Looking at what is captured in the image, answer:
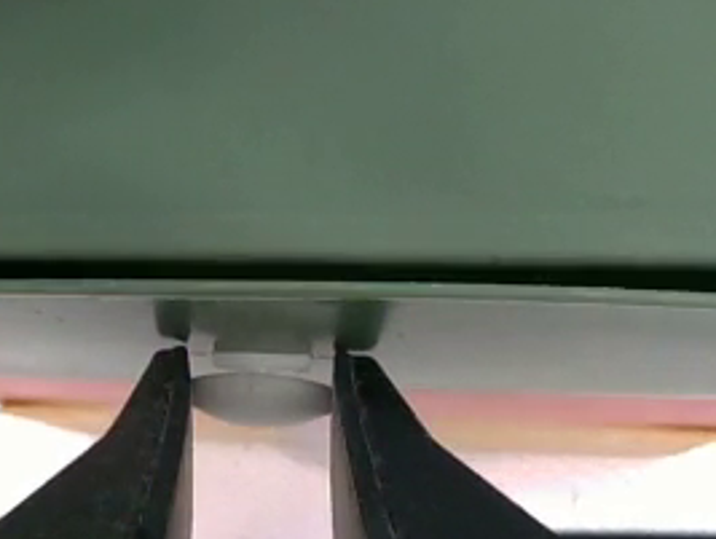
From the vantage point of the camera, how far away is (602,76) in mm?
120

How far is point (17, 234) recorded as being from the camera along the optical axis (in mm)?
118

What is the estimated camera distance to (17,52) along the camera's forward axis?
0.406ft

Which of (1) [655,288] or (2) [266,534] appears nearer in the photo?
(1) [655,288]

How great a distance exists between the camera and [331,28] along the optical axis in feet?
0.402

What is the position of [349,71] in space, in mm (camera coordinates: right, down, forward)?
(-1, -23, 121)

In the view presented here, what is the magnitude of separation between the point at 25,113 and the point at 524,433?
0.755 ft

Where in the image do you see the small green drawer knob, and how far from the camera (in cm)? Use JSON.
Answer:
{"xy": [261, 366], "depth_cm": 13.9}

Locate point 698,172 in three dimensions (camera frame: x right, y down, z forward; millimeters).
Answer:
(37, -11, 117)

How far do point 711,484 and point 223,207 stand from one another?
0.242 meters

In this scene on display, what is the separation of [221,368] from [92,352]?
23 millimetres

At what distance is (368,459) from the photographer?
0.104m

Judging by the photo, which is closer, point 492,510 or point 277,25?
point 492,510

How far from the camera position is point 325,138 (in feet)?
0.393

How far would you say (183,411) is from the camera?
0.120m

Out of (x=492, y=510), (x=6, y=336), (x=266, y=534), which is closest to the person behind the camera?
(x=492, y=510)

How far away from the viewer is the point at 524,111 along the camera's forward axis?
120 mm

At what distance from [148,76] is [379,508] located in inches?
2.33
